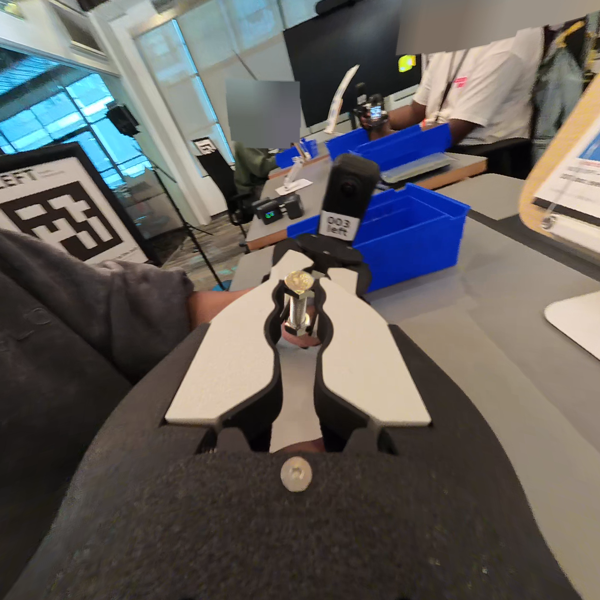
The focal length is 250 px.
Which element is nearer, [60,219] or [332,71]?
[60,219]

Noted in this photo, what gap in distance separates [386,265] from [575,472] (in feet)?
0.983

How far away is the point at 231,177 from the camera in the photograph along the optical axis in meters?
2.426

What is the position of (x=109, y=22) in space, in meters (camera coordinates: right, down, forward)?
(-2.620, -3.804, 3.457)

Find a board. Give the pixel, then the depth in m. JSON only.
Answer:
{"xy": [568, 175], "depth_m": 0.235}

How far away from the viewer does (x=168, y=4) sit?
3150 mm

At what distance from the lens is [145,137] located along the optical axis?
4.140m

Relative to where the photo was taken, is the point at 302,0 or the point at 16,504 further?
the point at 302,0

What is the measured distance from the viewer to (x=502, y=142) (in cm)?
97.8

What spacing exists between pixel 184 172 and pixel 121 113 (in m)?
1.764

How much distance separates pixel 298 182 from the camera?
1.342 meters

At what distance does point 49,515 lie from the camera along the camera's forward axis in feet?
0.831

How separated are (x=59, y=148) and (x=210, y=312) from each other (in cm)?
52.0

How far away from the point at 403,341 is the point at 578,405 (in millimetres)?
269

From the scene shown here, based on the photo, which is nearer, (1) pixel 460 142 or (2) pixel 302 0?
(1) pixel 460 142

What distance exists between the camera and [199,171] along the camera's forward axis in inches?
187.17

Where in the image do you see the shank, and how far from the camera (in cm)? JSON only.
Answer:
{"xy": [296, 312], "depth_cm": 14.8}

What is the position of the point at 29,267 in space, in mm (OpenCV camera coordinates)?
(-332, -40, 309)

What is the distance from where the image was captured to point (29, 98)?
3.483 m
